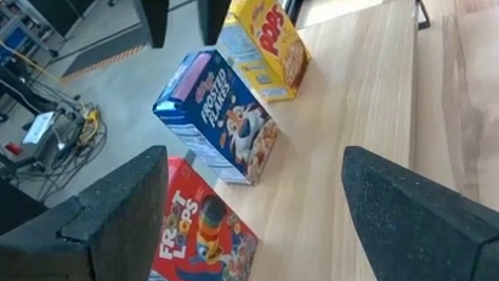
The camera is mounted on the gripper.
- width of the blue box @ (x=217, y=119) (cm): 8.3
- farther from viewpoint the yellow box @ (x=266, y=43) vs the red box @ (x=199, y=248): yellow box
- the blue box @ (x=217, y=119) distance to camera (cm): 35.5
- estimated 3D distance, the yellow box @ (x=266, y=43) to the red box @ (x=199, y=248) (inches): 8.6
